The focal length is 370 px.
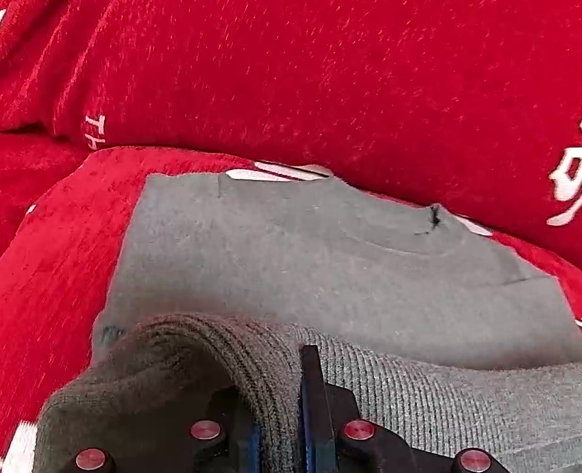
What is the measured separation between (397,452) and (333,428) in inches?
0.69

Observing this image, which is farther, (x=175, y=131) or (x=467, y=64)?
(x=175, y=131)

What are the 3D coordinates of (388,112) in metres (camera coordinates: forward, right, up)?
(0.320, 0.089, 0.114)

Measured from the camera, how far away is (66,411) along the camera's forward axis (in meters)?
0.104

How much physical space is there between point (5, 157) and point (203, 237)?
0.861 ft

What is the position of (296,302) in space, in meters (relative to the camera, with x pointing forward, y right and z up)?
(0.247, 0.004, -0.044)

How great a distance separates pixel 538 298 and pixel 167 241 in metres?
0.353

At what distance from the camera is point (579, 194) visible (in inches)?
13.89

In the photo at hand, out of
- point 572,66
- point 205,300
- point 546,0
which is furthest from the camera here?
point 572,66

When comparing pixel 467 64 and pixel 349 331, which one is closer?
pixel 349 331

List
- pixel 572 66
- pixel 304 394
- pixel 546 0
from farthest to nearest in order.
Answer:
pixel 572 66 → pixel 546 0 → pixel 304 394

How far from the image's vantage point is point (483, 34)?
10.94 inches

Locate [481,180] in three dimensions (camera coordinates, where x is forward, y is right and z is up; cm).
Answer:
(36.0, 20.4, 6.2)

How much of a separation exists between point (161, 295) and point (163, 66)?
0.721 feet

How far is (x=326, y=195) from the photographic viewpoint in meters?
0.347

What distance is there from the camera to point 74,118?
34.9 centimetres

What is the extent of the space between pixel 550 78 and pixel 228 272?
36.7 cm

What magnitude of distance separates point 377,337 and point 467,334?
0.278 feet

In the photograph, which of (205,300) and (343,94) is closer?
(205,300)

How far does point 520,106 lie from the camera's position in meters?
0.307

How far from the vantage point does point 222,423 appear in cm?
8.0

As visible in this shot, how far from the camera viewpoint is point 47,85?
31.1 cm

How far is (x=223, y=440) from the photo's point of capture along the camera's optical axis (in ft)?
0.236
